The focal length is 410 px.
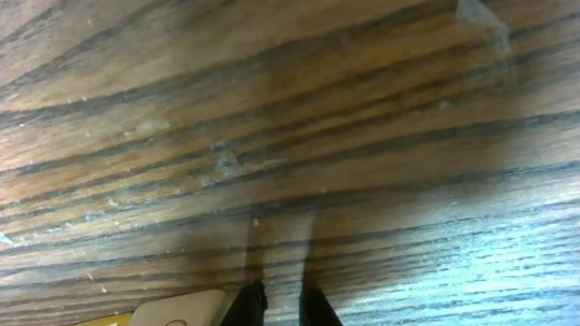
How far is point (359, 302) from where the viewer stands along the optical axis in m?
0.096

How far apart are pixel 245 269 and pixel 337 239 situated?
25 mm

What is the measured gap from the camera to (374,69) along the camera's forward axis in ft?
0.227

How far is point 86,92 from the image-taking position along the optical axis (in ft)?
0.275

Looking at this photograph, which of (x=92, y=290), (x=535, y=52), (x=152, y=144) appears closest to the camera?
(x=535, y=52)

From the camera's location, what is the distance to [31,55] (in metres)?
0.083

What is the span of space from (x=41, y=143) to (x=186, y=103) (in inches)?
1.56

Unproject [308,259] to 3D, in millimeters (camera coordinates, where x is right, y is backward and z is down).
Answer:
(4, -93, 22)

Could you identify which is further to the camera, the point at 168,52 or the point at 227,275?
the point at 227,275

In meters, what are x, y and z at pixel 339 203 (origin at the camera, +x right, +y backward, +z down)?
(0.010, -0.084, 0.008)

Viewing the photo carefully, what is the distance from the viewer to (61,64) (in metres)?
0.082

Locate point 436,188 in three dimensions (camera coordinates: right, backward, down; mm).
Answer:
(28, -77, 5)

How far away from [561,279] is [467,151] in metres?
0.036

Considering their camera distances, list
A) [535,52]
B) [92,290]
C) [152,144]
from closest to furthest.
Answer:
[535,52], [152,144], [92,290]

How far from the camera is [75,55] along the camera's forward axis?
80mm

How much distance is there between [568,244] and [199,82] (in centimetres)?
7.8

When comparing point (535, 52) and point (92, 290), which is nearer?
point (535, 52)

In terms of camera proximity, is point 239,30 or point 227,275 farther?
point 227,275

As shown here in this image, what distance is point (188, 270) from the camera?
103 mm

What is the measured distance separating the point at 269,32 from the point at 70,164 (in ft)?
0.191

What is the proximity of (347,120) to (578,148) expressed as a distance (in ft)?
0.130

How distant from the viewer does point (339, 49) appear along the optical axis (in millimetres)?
69

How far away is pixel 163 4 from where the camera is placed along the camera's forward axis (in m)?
0.072
